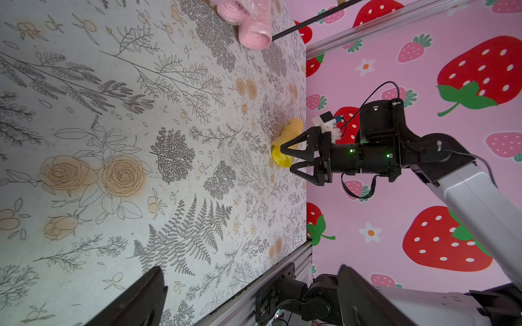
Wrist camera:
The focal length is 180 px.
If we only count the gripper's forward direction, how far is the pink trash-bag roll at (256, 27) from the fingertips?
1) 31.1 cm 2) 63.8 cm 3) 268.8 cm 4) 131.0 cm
1
